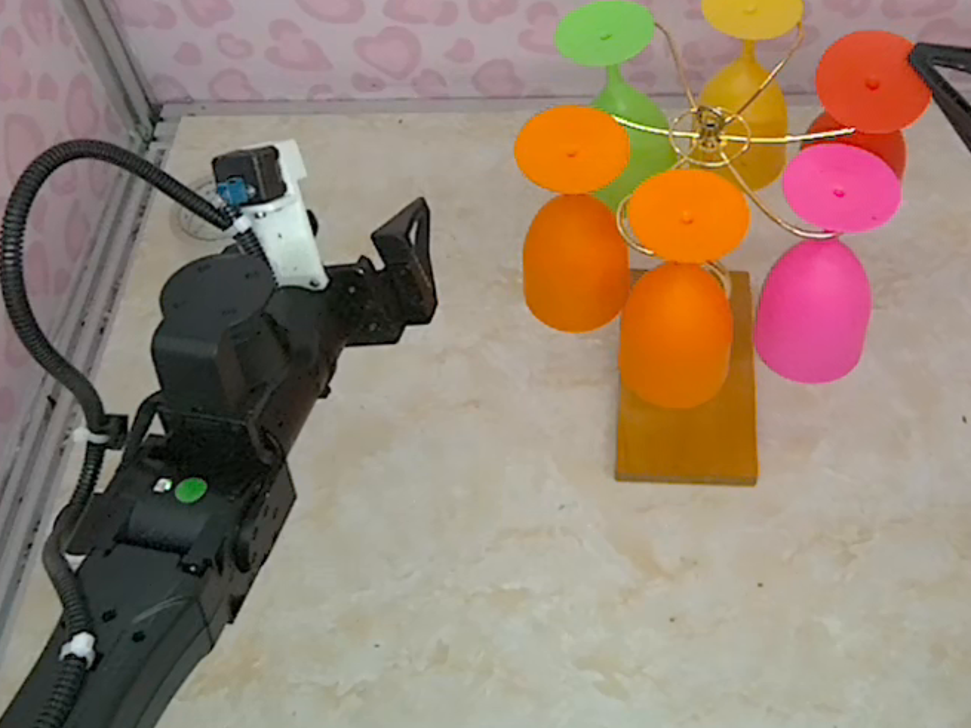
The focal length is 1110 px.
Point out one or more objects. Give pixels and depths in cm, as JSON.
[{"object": "gold wire glass rack", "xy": [654, 445], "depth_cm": 94.7}]
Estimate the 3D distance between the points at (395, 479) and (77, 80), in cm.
54.9
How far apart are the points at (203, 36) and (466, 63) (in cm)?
28.1
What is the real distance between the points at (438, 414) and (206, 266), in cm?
44.2
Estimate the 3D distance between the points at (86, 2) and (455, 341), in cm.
51.4
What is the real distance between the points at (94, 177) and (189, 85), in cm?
14.5
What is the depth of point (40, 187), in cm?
52.1
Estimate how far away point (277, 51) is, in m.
1.209
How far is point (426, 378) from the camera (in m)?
1.015
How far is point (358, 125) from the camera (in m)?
1.220
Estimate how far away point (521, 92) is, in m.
1.260
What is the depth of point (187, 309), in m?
0.559
